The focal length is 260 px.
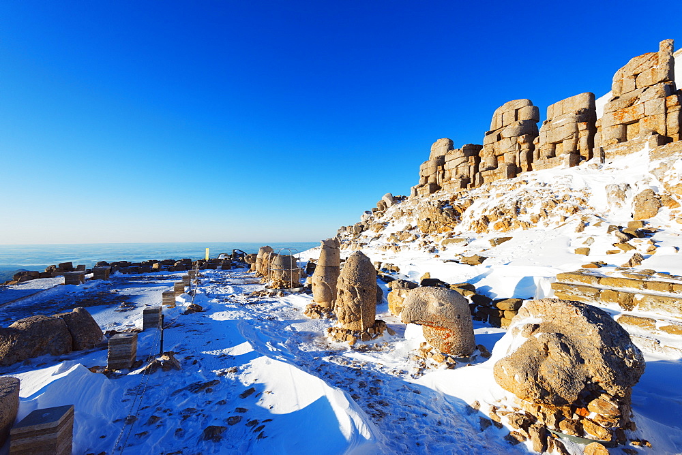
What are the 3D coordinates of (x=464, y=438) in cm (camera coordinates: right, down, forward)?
(146, 251, 314)

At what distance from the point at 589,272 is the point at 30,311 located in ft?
60.6

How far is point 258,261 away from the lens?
18.6 m

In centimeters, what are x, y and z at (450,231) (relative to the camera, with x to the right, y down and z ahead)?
(716, 29, 1731)

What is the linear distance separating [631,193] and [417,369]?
14027 mm

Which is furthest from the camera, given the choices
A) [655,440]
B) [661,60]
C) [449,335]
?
[661,60]

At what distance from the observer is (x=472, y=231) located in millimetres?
15758

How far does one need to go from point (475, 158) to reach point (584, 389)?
76.2 feet

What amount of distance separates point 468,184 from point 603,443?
22422mm

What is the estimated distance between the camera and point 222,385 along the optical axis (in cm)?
438

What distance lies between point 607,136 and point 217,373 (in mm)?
22414

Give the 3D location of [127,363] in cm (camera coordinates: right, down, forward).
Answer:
(-393, 251, 488)

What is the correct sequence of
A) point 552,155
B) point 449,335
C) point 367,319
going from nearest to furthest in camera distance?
point 449,335 < point 367,319 < point 552,155

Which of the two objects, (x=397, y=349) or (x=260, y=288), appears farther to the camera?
(x=260, y=288)

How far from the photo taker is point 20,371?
188 inches

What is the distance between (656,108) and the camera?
13688 millimetres

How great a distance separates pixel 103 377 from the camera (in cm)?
411

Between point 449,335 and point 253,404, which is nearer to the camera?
point 253,404

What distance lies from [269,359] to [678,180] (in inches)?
648

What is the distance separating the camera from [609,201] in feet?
40.1

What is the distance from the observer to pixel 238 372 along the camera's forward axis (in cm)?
482

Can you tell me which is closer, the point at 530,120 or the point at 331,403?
the point at 331,403

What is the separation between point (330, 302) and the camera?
370 inches
